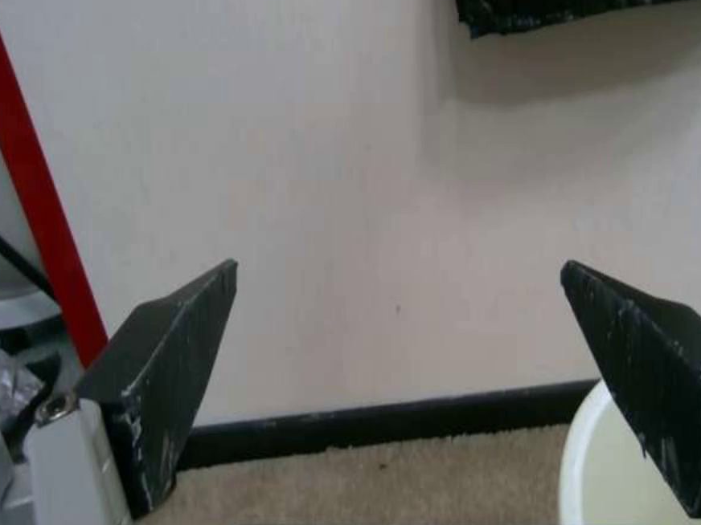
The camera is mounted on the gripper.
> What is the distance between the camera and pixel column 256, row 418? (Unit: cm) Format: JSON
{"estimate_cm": 52.3}
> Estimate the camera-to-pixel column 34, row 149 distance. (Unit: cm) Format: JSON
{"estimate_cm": 52.7}
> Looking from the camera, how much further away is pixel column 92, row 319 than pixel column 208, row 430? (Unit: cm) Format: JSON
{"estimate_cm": 8.6}
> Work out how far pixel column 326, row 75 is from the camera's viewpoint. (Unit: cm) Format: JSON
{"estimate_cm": 37.3}
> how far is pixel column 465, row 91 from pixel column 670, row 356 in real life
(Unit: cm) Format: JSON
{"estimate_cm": 33.9}
